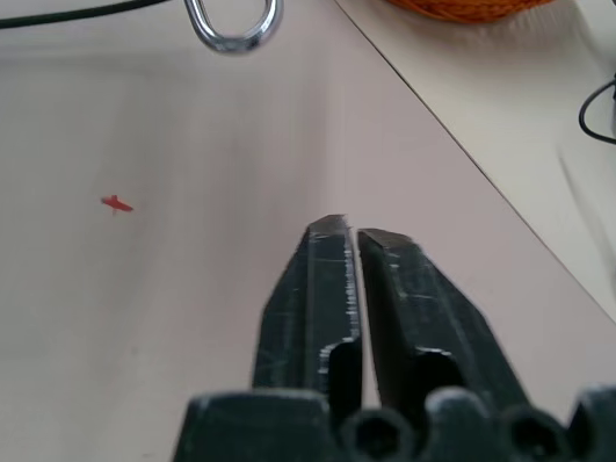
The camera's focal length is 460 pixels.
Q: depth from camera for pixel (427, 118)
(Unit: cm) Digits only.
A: 32.1
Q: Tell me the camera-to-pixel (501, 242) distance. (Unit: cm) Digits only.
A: 27.7
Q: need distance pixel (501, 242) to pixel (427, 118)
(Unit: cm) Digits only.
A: 10.3
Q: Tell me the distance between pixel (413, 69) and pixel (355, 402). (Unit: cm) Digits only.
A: 32.7
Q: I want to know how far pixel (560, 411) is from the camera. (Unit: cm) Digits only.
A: 22.6
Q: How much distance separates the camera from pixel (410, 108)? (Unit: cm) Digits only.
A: 32.3
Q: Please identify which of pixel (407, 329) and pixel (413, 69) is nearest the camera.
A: pixel (407, 329)
